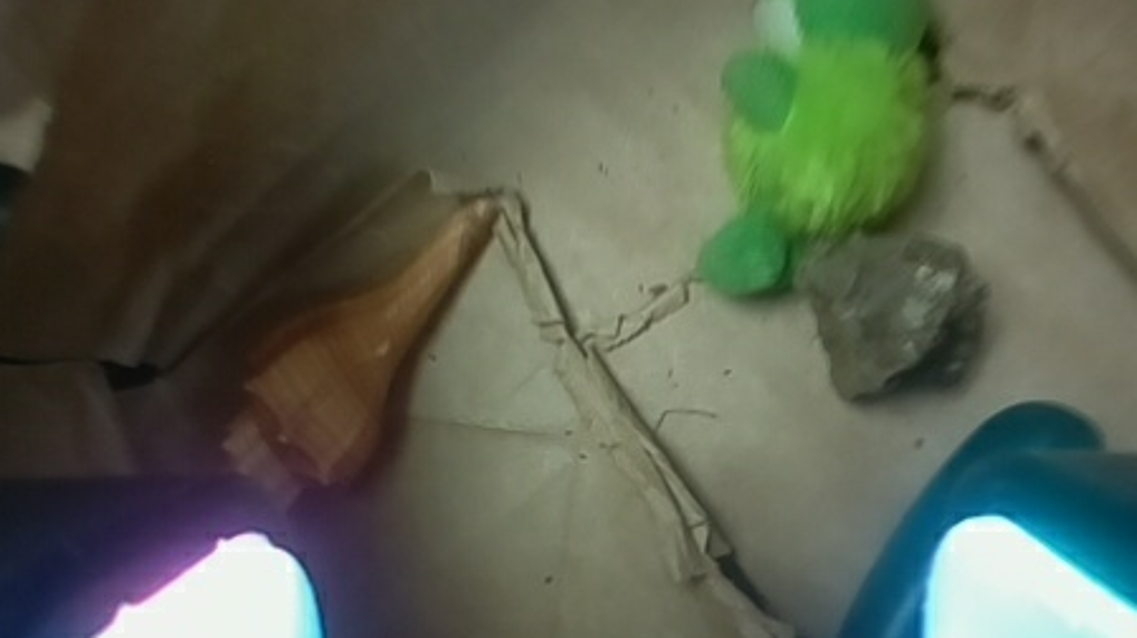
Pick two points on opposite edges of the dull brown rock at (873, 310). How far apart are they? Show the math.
Real span ~ 3.1 cm
Edge pixels: (819, 332), (973, 272)
Span in the image = sqrt((973 - 819)**2 + (332 - 272)**2) = 165 px
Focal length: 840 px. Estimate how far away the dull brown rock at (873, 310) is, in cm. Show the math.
Distance = focal length * real span / span in the image = 840 * 3.1 / 165 = 15.8 cm
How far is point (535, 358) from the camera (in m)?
0.193
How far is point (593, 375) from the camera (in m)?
0.189
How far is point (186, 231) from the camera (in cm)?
19.0
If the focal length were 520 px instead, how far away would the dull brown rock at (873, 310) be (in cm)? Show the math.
Distance = focal length * real span / span in the image = 520 * 3.1 / 165 = 9.8 cm
